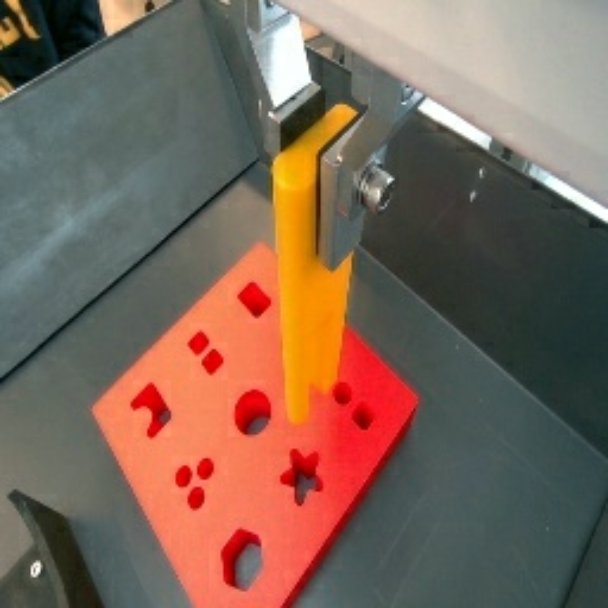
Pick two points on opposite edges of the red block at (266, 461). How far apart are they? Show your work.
Actual span ≈ 23.2 cm
Opposite edges: (152, 346), (336, 531)
Apparent span = √((336 − 152)² + (531 − 346)²) = 261 px
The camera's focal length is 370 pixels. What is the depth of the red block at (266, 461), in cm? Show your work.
Distance = focal length × actual span ÷ apparent span = 370 × 23.2 ÷ 261 = 32.9 cm
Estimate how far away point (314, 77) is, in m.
0.441
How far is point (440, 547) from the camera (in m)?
0.336
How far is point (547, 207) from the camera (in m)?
0.325
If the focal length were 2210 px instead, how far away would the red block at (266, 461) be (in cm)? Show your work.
Distance = focal length × actual span ÷ apparent span = 2210 × 23.2 ÷ 261 = 196.4 cm
